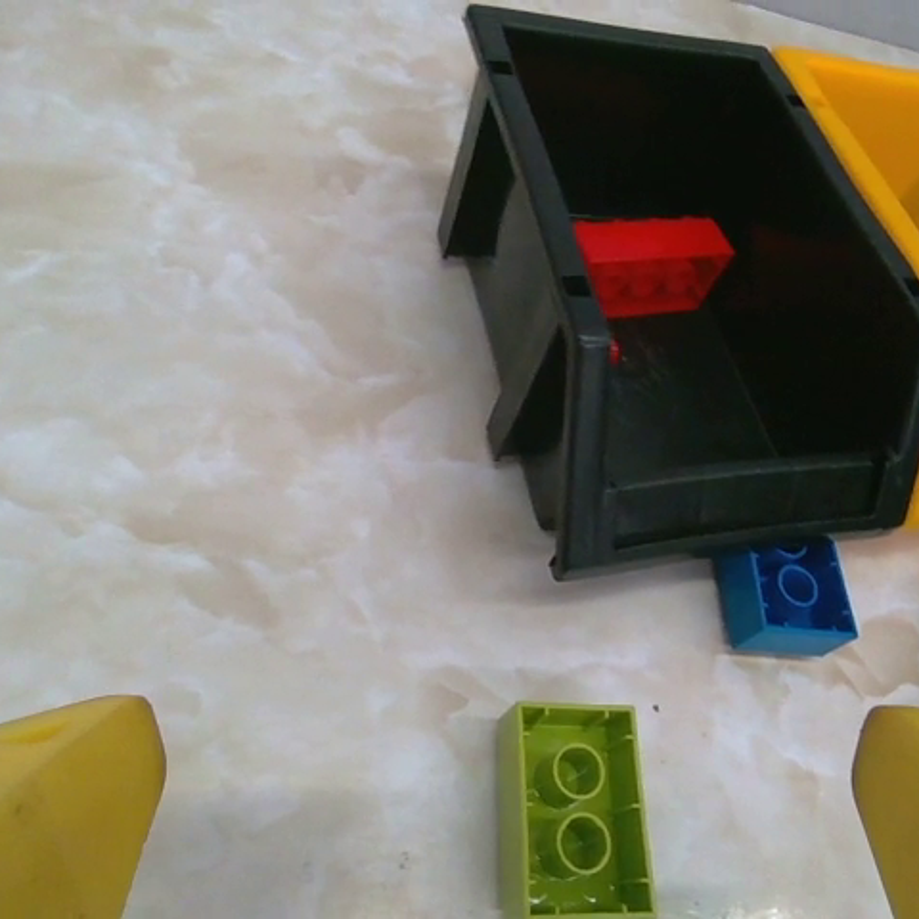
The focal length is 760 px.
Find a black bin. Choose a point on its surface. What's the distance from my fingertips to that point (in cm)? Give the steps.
Where the fingertips would meet: at (508, 740), depth ≈ 9.4 cm
Black bin: at (759, 416), depth ≈ 28.7 cm
Ahead = object depth − fingertip depth = 28.7 − 9.4 = 19.3 cm
Right of the fingertips ≈ 9.7 cm
Down from the fingertips ≈ -5.3 cm
Total distance = √(ahead² + right² + down²) = √(19.3² + 9.7² + (-5.3)²) = 22.2 cm
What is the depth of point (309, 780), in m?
0.187
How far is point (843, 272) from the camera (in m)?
0.243
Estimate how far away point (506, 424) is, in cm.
23.3
